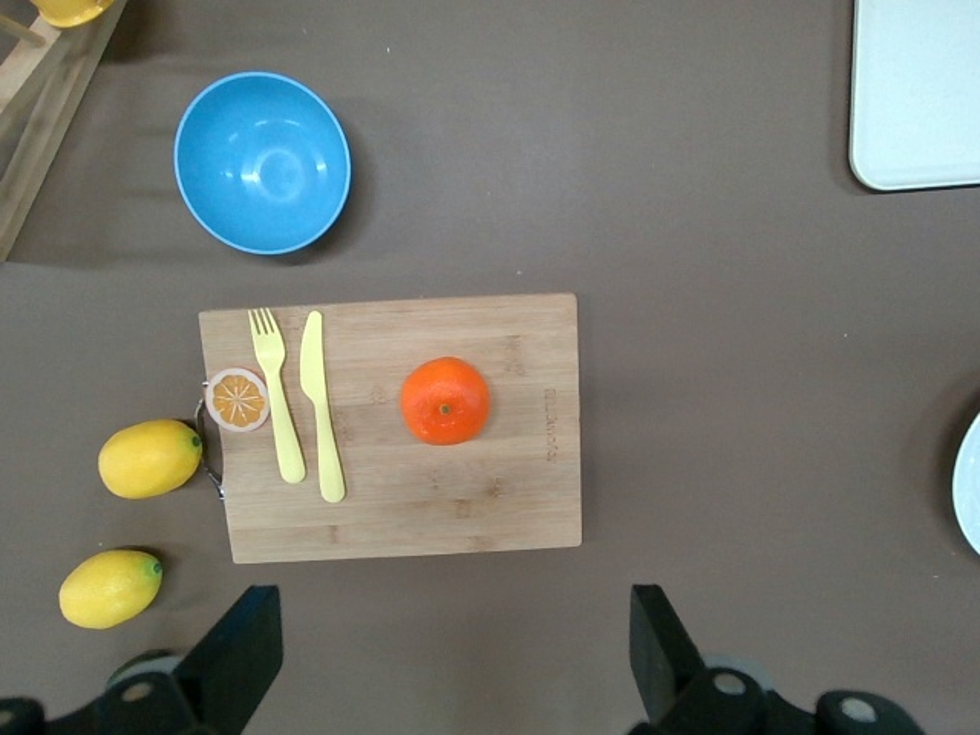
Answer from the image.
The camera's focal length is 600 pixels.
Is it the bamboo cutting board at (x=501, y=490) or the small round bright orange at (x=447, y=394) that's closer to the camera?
small round bright orange
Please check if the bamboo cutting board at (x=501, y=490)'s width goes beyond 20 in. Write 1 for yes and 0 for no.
0
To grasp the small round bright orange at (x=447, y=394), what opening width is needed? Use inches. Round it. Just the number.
3
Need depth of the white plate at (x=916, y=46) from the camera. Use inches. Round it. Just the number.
20
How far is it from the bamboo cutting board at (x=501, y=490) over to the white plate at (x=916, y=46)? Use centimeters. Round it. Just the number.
53
